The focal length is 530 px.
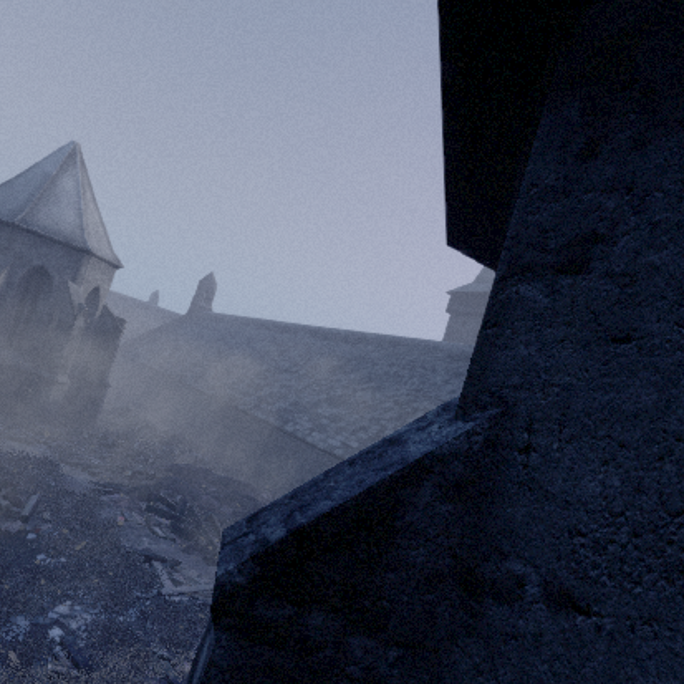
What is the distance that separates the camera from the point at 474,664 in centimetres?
235

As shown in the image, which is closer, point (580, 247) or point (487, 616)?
point (487, 616)

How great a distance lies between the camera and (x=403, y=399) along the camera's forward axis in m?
22.5

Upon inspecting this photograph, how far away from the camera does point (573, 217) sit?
266cm

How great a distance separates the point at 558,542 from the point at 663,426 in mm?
613

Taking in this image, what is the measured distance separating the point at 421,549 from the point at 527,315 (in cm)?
123

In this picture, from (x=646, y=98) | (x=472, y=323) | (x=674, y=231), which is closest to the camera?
(x=674, y=231)

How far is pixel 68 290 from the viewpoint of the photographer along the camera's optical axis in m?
20.4

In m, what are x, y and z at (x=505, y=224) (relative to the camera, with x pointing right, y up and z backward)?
(1.76, 1.28, -6.01)

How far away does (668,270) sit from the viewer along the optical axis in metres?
2.26

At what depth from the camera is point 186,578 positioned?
1152 cm

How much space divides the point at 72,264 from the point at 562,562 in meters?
22.2

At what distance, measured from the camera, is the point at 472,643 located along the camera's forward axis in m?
2.38

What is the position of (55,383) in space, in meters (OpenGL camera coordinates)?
(-11.15, -1.63, -19.60)

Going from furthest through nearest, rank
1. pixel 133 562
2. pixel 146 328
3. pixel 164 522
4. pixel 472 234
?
pixel 146 328 → pixel 164 522 → pixel 133 562 → pixel 472 234

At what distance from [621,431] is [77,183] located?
24380mm

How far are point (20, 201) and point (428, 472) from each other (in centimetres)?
2278

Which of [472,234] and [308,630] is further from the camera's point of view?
[472,234]

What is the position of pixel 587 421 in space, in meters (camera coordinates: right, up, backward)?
(1.01, -0.34, -2.31)

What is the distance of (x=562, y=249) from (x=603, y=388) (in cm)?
73

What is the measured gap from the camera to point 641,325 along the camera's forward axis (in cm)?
227

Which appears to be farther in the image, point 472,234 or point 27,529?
point 27,529

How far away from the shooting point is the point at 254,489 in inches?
796
